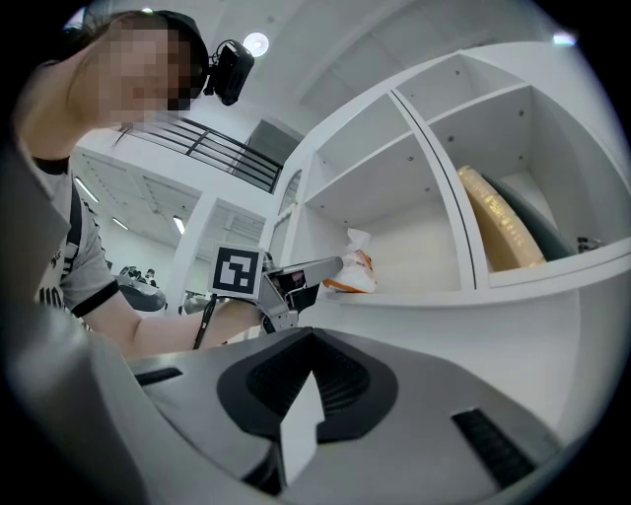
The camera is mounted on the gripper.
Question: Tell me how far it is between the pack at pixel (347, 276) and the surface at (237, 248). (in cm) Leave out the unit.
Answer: 16.8

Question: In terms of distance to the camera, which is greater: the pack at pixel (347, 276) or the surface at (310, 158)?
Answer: surface at (310, 158)

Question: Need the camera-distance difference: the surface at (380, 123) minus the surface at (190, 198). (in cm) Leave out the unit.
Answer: -163.7

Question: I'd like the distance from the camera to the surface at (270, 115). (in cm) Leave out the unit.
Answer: 228.0

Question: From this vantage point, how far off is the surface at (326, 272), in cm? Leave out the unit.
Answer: 21.9

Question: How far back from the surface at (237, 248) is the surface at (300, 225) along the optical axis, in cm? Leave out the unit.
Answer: 31.7

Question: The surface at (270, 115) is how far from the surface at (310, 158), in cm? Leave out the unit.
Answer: 297.8

